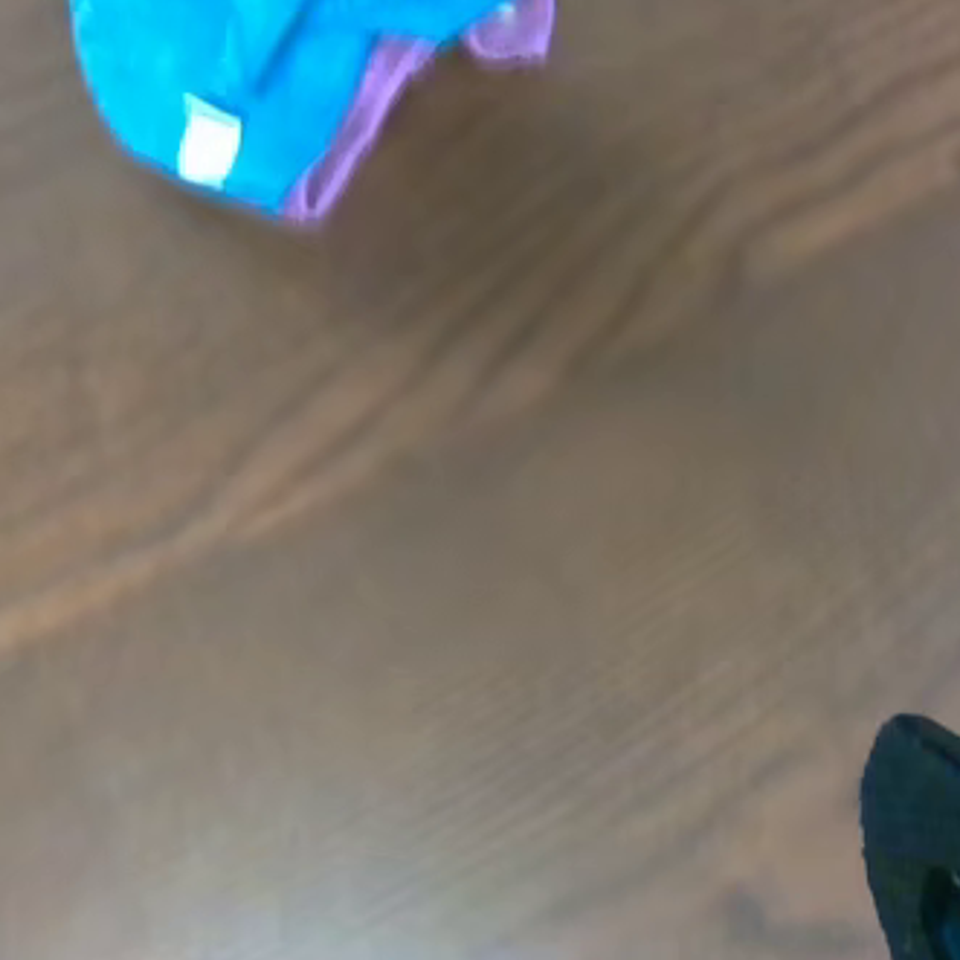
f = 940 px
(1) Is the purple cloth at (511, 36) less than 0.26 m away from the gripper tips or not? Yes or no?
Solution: No.
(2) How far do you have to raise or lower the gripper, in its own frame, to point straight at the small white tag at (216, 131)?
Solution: Up: 2.8 cm.
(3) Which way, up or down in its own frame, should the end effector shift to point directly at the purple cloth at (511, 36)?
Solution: Up.
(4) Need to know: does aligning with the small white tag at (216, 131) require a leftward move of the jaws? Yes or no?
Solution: Yes.
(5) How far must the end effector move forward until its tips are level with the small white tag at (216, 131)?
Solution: 30.1 cm.
